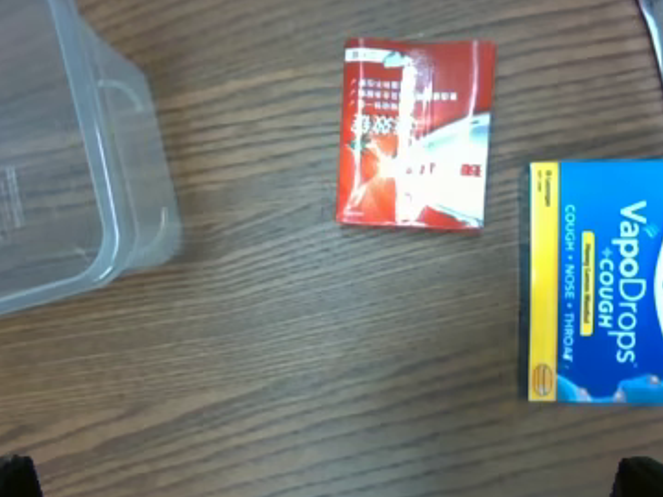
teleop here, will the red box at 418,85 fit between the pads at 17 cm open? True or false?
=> True
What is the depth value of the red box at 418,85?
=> 28.1 cm
